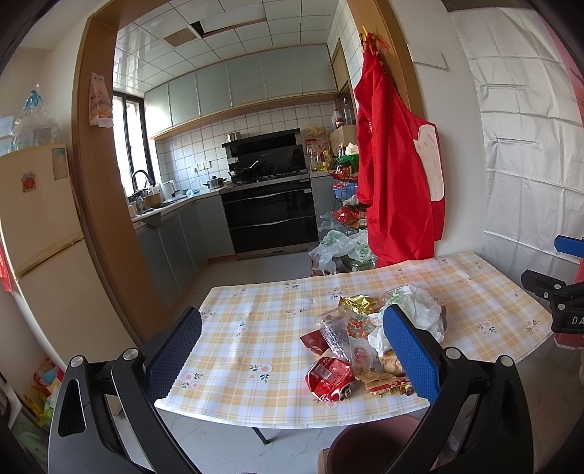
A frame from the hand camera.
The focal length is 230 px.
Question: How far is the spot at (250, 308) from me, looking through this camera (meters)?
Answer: The camera is 0.746 meters from the spot at (250, 308).

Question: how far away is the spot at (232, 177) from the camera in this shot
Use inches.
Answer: Maybe 90.6 inches.

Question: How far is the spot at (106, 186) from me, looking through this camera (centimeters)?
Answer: About 87.3 centimeters from the camera.

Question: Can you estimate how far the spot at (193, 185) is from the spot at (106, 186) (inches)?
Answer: About 71.7 inches, straight-line.

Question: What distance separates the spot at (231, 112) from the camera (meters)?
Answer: Somewhere near 2.136 meters.

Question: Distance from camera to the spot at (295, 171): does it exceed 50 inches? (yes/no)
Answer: yes

